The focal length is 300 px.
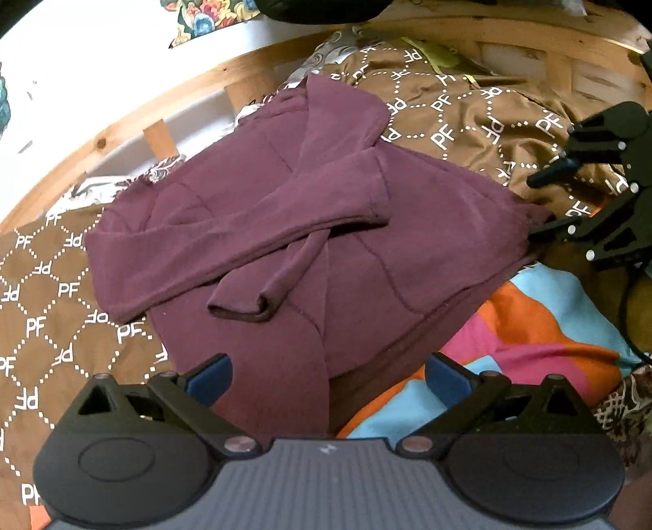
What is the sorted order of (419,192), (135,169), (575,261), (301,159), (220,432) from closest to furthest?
1. (220,432)
2. (575,261)
3. (419,192)
4. (301,159)
5. (135,169)

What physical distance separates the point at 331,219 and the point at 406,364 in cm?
14.1

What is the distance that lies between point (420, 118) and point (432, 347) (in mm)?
318

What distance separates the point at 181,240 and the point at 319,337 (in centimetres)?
22.2

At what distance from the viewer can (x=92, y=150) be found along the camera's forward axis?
40.7 centimetres

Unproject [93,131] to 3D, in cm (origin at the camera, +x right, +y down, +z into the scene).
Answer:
(-49.0, -31.6, 42.8)

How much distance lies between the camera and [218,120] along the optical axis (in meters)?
0.56

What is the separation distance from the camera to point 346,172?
11.21 inches

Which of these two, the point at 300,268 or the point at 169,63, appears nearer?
the point at 300,268

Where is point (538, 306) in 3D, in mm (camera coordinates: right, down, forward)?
(141, 16, 167)

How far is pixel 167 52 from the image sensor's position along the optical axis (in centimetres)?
43.2

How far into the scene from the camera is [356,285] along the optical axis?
222 mm

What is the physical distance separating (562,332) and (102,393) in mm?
237

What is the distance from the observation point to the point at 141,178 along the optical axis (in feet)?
1.25

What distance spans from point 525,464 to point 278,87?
660 mm

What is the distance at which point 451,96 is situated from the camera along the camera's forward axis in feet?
1.10

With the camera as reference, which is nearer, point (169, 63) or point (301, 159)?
point (301, 159)

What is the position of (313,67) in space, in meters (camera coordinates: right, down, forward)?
(-0.029, -0.416, 0.477)

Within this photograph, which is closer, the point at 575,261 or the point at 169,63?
the point at 575,261

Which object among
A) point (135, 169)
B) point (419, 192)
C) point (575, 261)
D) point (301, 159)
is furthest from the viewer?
point (135, 169)

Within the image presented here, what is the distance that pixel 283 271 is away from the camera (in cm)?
22.6

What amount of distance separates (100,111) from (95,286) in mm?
427

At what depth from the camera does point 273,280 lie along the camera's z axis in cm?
21.8
